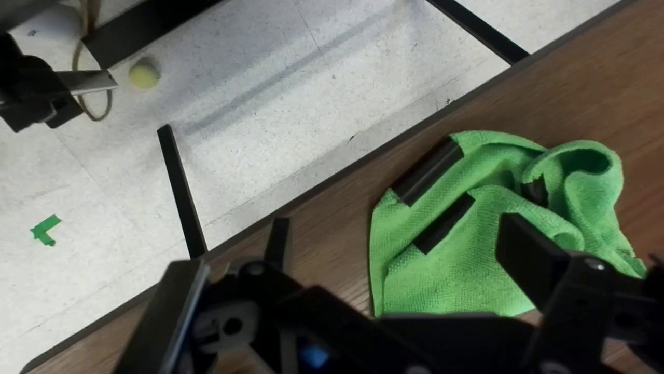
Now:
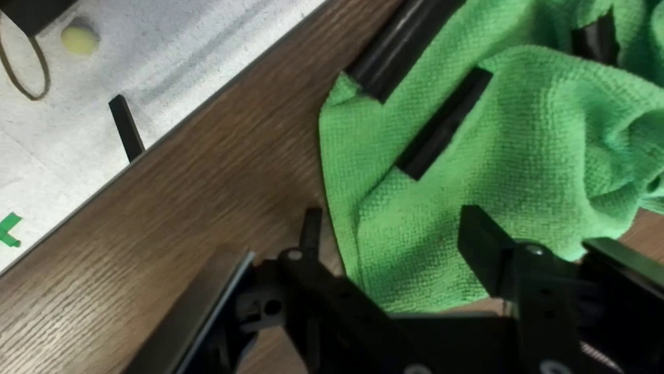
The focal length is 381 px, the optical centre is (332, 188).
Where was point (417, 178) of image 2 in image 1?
[425, 253]
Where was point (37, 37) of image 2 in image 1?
[109, 69]
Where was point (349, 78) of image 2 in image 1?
[393, 193]
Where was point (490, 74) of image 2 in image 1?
[474, 199]
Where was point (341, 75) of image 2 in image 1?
[389, 190]
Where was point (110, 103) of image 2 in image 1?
[158, 130]
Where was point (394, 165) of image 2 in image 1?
[412, 243]
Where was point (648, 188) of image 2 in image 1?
hidden
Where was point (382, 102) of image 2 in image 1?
[409, 206]
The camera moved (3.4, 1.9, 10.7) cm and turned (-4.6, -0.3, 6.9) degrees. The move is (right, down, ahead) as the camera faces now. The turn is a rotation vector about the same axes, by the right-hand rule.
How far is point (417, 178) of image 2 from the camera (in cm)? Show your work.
Same point in image 1: (425, 253)
Lens distortion: small
With the camera's turn undone = (425, 253) rotated by (4.6, 0.3, -6.9) degrees = (432, 210)
Shift in y = 210 - 178 = 32 px
Pixels from centre = 210 - 188 = 22 px
Depth = (focal length · move down - pixels from centre · move ahead) / shift = (381 · 1.9 - 22 · 10.7) / 32 = (723.9 - 235.4) / 32 = 488.5 / 32 = 15.3 cm
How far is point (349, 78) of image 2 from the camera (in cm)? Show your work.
Same point in image 1: (393, 193)
Lens distortion: small
With the camera's turn undone = (393, 193) rotated by (4.6, 0.3, -6.9) degrees = (394, 155)
Shift in y = 155 - 78 = 77 px
Pixels from centre = 155 - 188 = -33 px
Depth = (focal length · move down - pixels from centre · move ahead) / shift = (381 · 1.9 - (-33) · 10.7) / 77 = (723.9 - (-353.1)) / 77 = 1077 / 77 = 14.0 cm
